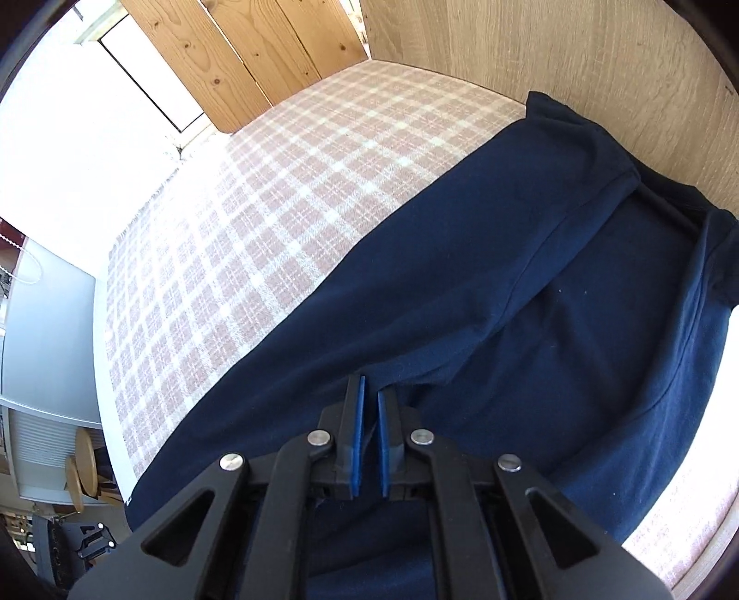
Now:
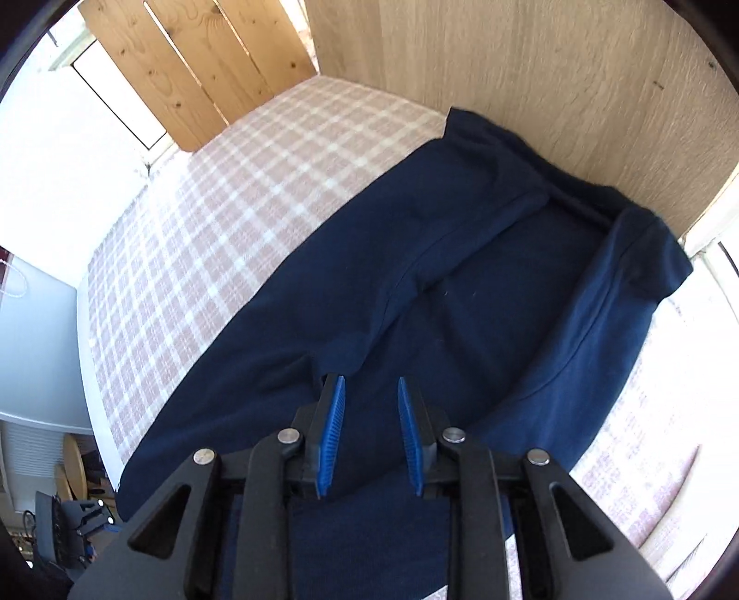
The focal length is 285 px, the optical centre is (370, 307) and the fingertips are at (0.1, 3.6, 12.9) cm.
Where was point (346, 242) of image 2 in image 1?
[440, 225]
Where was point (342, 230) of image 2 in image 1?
[433, 211]
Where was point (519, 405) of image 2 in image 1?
[643, 419]
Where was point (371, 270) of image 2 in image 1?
[476, 259]
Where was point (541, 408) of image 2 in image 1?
[658, 422]
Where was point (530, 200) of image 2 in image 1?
[626, 184]
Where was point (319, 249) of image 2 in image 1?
[401, 232]
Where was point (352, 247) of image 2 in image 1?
[449, 231]
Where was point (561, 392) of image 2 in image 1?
[670, 403]
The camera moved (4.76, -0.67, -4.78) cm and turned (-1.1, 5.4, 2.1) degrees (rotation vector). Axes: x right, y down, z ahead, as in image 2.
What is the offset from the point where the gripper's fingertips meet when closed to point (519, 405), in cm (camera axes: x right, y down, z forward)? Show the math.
Match in image 1: (643, 419)
Lens distortion: too large to triangulate
Estimated depth: about 15.8 cm
Right of the camera: about 9.7 cm
Down from the camera: about 6.3 cm
From the fingertips = (right, down, depth) - fingertips = (9.7, 6.3, 15.8) - (0.1, 3.6, 12.9) = (9.6, 2.7, 2.9) cm
Is that point where the fingertips would close? no
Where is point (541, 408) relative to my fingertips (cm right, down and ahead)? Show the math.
Match in image 1: (658, 422)
Lens distortion: too large to triangulate
Estimated depth: about 15.7 cm
Right of the camera: about 11.5 cm
Down from the camera: about 6.8 cm
From the fingertips = (right, down, depth) - fingertips = (11.5, 6.8, 15.7) - (0.1, 3.6, 12.9) = (11.4, 3.2, 2.8) cm
Is that point where the fingertips would close? no
